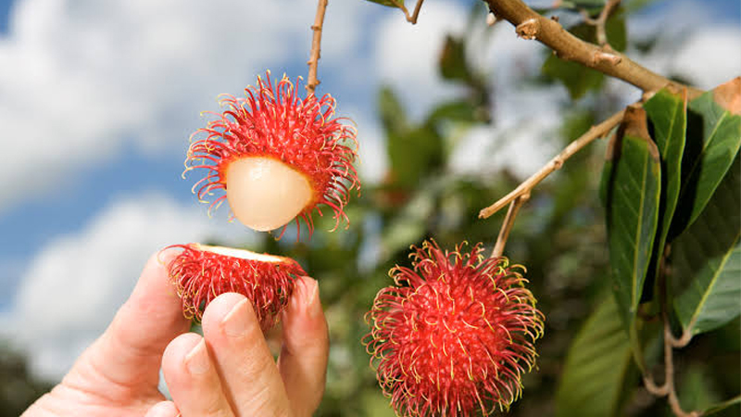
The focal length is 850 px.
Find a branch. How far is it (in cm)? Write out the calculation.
Position in the image: (555, 164)
Edges: (479, 218), (623, 112)
Span in the image = √((623 − 479)² + (218 − 112)²) = 179 px
Real span ≈ 6.3 cm
Distance from the camera = focal length × real span / span in the image = 850 × 6.3 / 179 = 29.9 cm
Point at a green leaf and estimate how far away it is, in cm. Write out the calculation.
Position in the image: (631, 213)
Edges: (634, 107), (638, 361)
Span in the image = √((638 − 634)² + (361 − 107)²) = 254 px
Real span ≈ 9.8 cm
Distance from the camera = focal length × real span / span in the image = 850 × 9.8 / 254 = 32.8 cm
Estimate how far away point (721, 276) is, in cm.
34.4
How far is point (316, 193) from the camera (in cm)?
30.6
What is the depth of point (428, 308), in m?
0.305
